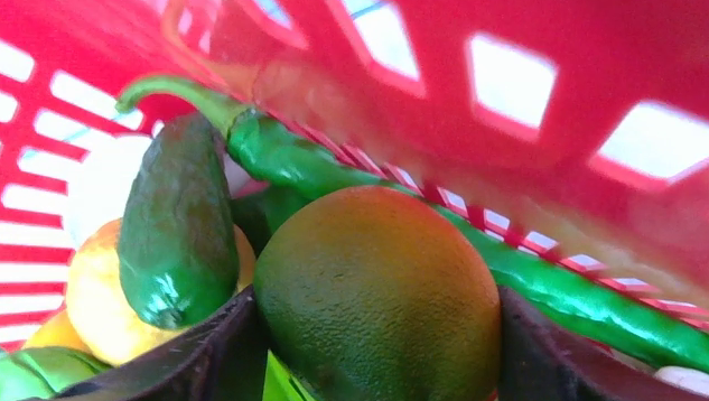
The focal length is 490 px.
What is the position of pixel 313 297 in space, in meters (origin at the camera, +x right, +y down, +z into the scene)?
(-0.009, 0.022, 0.110)

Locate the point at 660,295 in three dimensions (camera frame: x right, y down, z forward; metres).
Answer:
(0.091, 0.028, 0.134)

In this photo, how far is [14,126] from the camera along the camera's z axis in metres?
0.180

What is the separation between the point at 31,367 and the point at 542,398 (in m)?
0.150

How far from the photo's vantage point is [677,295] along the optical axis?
0.120m

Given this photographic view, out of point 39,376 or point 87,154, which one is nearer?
point 39,376

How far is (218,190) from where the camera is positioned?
0.144 m

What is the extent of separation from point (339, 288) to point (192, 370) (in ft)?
0.117

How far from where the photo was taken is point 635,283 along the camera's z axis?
0.443 ft

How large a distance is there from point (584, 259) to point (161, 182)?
0.124 metres

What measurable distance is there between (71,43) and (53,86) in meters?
0.018

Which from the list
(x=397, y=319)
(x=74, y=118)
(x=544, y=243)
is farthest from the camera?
(x=74, y=118)

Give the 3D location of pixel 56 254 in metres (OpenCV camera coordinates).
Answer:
(-0.125, 0.023, 0.213)

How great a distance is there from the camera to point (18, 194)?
191mm

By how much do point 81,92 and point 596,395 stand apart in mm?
198

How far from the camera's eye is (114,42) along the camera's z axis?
17.6cm

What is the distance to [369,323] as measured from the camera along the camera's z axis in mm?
104

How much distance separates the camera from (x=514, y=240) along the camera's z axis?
0.523ft

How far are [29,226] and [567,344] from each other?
20.1 centimetres

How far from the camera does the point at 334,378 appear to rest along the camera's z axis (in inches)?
4.22

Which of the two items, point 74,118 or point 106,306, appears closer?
point 106,306

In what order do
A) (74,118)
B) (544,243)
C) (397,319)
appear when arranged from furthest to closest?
(74,118), (544,243), (397,319)

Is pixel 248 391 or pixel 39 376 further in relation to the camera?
pixel 39 376
